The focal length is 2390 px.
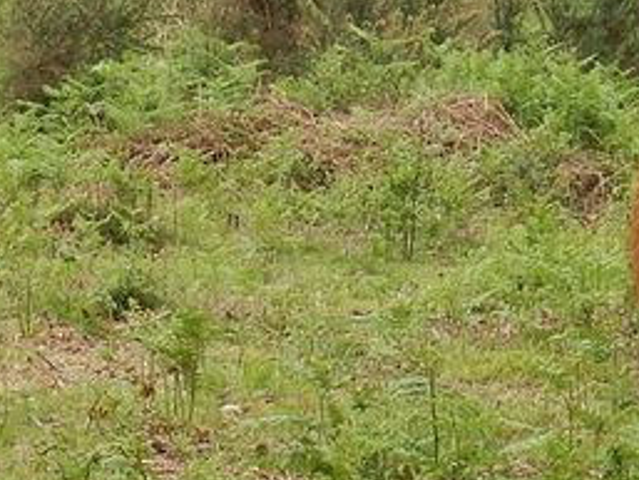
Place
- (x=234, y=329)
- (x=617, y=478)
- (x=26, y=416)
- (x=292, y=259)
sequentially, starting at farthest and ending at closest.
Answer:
(x=292, y=259)
(x=234, y=329)
(x=26, y=416)
(x=617, y=478)

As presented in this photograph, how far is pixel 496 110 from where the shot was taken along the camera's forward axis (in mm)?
15733

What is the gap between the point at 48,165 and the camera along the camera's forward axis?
13.3 meters

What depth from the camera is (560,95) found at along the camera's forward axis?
51.4 ft

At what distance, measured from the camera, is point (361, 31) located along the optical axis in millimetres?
17640

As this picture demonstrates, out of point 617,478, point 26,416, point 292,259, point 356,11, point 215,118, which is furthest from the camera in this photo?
point 356,11

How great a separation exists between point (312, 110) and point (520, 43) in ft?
11.9

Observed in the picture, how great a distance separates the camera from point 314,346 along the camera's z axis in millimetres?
9474

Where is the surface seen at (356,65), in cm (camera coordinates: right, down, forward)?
(26, -122, 1678)

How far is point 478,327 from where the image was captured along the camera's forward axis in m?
10.6

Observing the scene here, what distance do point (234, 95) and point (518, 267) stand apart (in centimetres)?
568

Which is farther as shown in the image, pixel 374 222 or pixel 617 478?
pixel 374 222

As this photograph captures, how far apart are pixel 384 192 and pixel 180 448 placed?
5.14 meters

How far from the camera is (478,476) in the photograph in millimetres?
6214

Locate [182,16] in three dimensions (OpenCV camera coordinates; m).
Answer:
(-1.11, -1.82, 19.39)

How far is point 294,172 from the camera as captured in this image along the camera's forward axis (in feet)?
47.6

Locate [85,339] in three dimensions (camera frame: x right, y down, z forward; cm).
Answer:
(-99, 42, 1006)

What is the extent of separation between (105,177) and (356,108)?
9.49 feet

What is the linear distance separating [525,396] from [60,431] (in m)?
2.17

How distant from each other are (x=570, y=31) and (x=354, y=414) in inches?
488

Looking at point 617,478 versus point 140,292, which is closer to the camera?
point 617,478

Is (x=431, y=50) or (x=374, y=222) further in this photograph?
(x=431, y=50)

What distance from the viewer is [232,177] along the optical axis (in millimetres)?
14349
